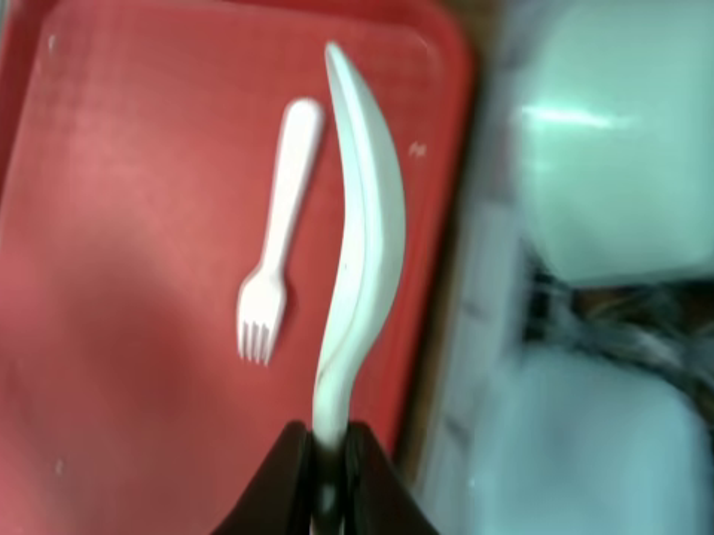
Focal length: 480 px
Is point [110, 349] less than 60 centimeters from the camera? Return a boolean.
true
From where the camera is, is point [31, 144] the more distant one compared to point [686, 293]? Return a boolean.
true
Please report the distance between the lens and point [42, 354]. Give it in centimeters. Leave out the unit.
30.1
